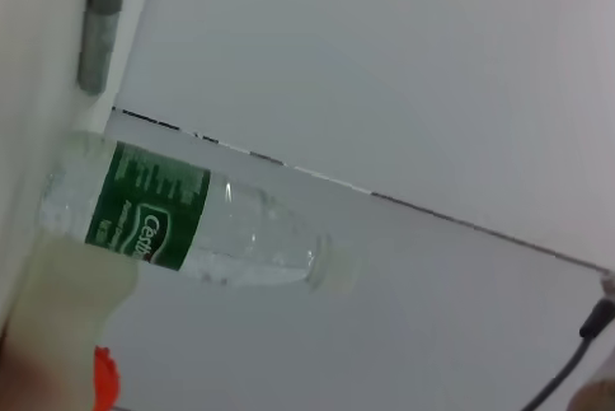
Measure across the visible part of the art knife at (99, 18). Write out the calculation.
True span ≈ 1.4 cm
Opposite edges: (85, 17), (117, 21)
Span in pixels = sqrt((117 - 85)^2 + (21 - 17)^2) = 32 px
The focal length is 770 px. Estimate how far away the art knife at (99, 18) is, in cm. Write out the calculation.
Depth = focal length * true span / span in pixels = 770 * 1.4 / 32 = 33.7 cm
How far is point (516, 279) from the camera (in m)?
0.97
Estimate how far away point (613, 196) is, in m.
0.98
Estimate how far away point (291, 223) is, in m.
0.43
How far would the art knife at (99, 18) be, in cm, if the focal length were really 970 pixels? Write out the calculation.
Depth = focal length * true span / span in pixels = 970 * 1.4 / 32 = 42.4 cm
